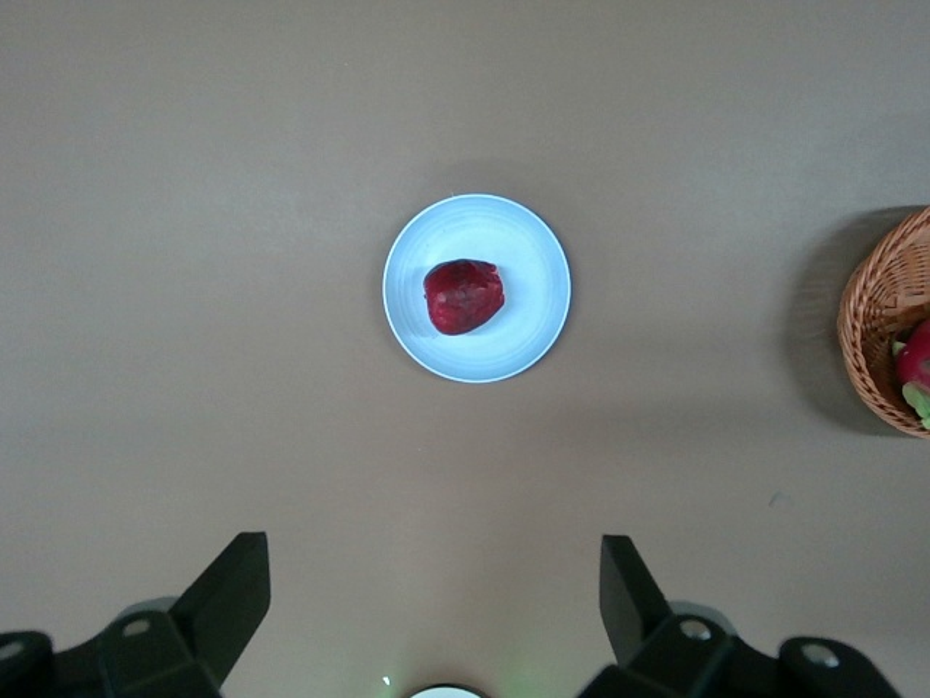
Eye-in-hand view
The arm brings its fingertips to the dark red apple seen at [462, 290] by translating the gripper 0.1 in to the right, 3.6 in up and 15.4 in forward.
